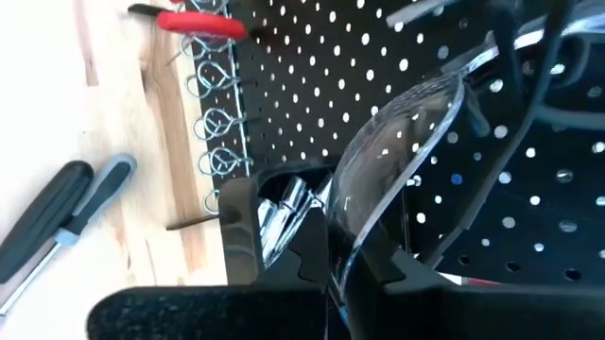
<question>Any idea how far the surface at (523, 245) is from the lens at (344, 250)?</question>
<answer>5.7 in</answer>
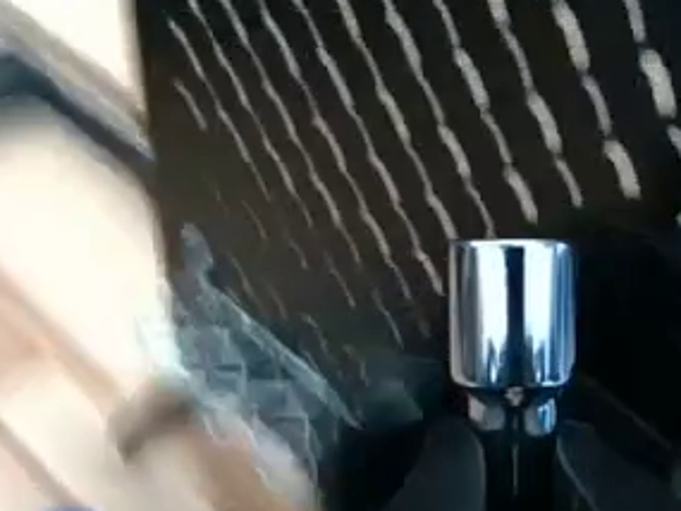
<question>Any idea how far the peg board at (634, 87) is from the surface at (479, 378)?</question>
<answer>4.5 in</answer>
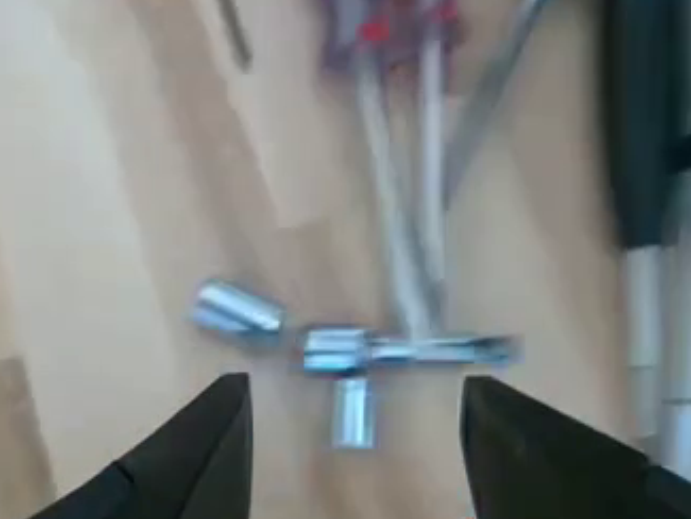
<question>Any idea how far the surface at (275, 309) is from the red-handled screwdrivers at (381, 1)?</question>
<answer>4.7 in</answer>
